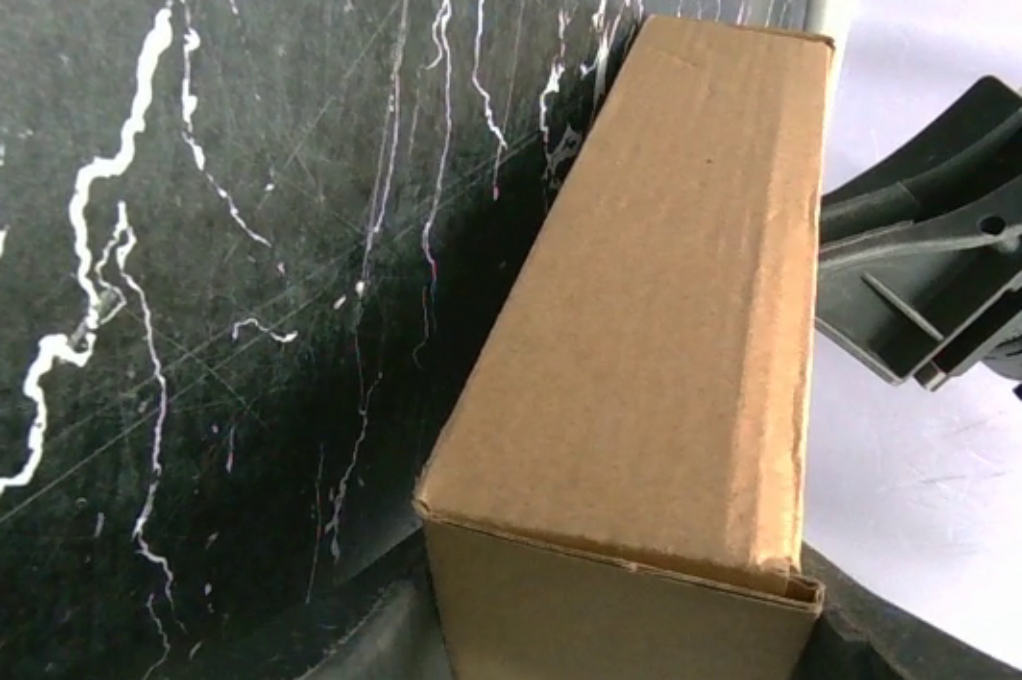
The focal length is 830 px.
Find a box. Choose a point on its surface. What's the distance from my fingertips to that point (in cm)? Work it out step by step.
Where the fingertips would meet: at (609, 541), depth ≈ 14.9 cm
Box: at (611, 477), depth ≈ 11.2 cm
Forward = object depth - fingertip depth = 11.2 - 14.9 = -3.7 cm
Right of the fingertips ≈ 0.1 cm
Down from the fingertips ≈ -1.3 cm
Straight-line distance = √(forward² + right² + down²) = √((-3.7)² + 0.1² + (-1.3)²) = 3.9 cm
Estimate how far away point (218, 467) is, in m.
0.112
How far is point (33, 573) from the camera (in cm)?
8.8
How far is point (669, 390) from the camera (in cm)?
12.4
